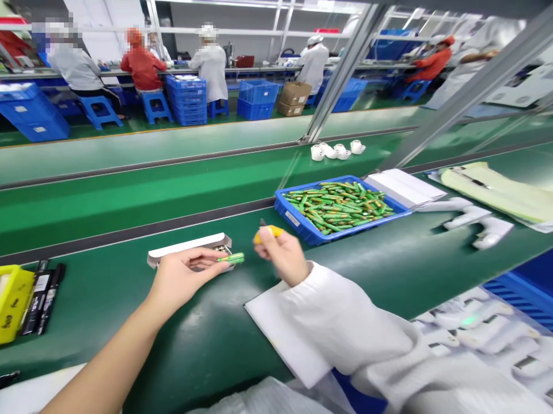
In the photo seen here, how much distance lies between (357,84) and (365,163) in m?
3.896

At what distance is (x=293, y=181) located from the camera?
788 mm

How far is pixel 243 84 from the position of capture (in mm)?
2627

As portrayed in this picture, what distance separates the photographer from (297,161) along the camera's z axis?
0.917 m

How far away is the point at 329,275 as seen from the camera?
0.291 m

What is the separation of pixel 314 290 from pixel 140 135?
937mm

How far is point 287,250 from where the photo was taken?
27.3 centimetres

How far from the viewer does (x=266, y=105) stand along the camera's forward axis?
9.503 ft

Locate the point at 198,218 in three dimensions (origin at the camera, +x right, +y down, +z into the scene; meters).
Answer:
(-0.187, 0.037, 0.409)

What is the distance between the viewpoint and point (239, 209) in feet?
1.526

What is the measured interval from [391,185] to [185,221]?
1.669 feet

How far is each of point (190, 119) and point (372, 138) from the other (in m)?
2.675

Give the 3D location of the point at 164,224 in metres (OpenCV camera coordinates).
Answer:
(-0.256, 0.056, 0.367)

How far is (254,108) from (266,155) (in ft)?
9.037

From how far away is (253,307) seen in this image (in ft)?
0.966

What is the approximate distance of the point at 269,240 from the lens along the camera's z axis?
0.911 ft

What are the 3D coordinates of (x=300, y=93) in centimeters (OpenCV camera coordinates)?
(35.6, -252.9, 328.1)
